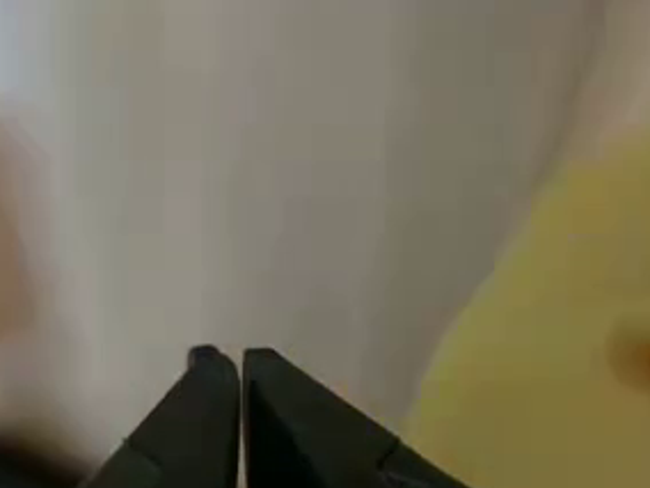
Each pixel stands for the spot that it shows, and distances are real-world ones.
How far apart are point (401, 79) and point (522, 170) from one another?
30 mm

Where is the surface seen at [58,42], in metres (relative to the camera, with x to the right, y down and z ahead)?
(-0.065, -0.050, 0.173)

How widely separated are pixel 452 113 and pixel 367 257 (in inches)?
1.61

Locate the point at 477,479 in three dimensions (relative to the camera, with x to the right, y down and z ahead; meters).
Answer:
(0.039, 0.063, 0.208)

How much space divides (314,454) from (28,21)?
14.4 centimetres

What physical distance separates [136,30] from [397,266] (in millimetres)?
81

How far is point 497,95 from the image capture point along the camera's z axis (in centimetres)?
15.2

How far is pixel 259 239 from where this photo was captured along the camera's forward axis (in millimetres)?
187

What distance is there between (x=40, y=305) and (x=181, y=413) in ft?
0.539

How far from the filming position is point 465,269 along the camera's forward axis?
0.575 ft

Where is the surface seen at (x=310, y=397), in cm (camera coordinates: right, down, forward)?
(-0.2, 1.8, 8.8)

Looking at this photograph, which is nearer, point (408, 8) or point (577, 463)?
point (408, 8)

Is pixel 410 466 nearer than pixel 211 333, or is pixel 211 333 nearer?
pixel 410 466

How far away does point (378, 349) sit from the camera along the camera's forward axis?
19.5 cm

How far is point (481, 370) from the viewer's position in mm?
189

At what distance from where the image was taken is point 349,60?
15.7 centimetres

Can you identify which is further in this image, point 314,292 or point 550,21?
point 314,292

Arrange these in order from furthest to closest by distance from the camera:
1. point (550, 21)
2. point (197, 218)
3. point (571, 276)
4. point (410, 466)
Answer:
point (197, 218) > point (571, 276) > point (550, 21) > point (410, 466)

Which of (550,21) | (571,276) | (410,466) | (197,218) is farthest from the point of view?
(197,218)

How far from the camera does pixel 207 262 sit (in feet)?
0.643

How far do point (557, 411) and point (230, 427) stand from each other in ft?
0.420

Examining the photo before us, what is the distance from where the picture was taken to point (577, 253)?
165mm

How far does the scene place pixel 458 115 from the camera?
157 millimetres
